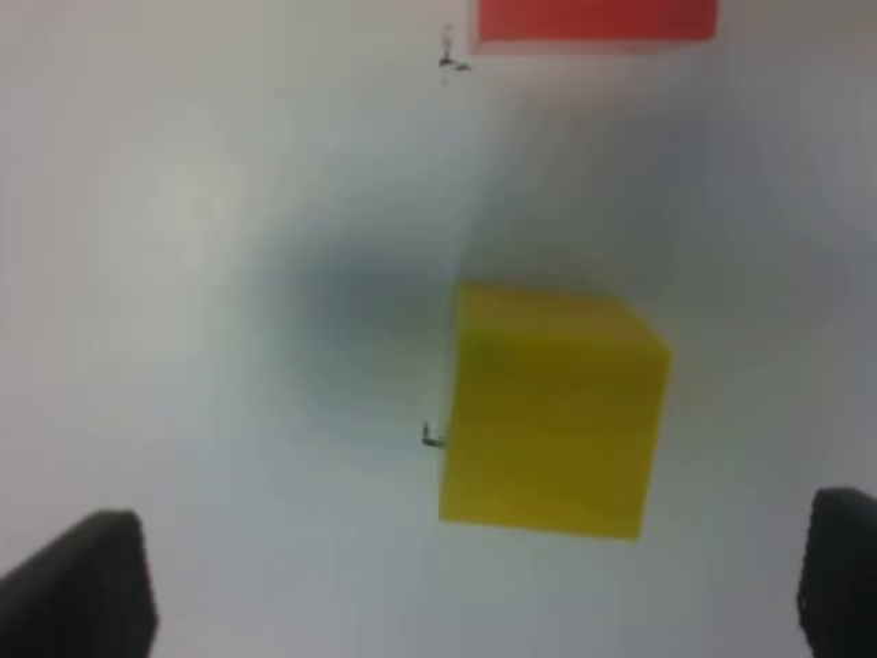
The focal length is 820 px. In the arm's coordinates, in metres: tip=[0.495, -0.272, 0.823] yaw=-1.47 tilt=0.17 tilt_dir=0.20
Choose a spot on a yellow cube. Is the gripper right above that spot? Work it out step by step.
Yellow cube: pixel (548, 407)
Where the gripper would land: (462, 455)
Gap right in the image: about 0.016 m
Gap up in the image: about 0.009 m
Image right, in the arm's axes = (cos(yaw), sin(yaw)) = (cos(-1.47), sin(-1.47)) = (0.101, -0.995)
Image up, in the arm's axes = (-sin(yaw), cos(yaw)) = (0.995, 0.101)
Move = gap right * image right + gap up * image up = 0.016 * (0.101, -0.995) + 0.009 * (0.995, 0.101) = (0.011, -0.015) m
New position = tip + move = (0.495, -0.272) + (0.011, -0.015) = (0.506, -0.287) m
Length of the move = sqrt(0.011^2 + (-0.015)^2) = 0.019 m
Lined up (within 0.02 m)? 0.019 < 0.02, so yes
